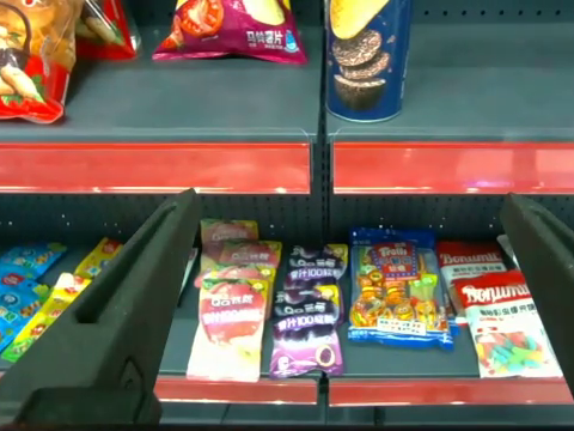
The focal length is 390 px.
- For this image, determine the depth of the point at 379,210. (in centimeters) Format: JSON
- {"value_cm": 72.2}
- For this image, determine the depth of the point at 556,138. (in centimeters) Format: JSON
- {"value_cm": 27.2}
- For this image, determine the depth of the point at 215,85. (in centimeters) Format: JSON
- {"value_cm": 38.6}
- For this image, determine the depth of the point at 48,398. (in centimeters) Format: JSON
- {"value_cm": 6.3}
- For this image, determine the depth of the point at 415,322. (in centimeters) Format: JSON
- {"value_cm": 59.2}
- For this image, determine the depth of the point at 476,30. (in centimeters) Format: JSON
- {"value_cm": 48.1}
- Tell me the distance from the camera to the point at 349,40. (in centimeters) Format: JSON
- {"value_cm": 27.9}
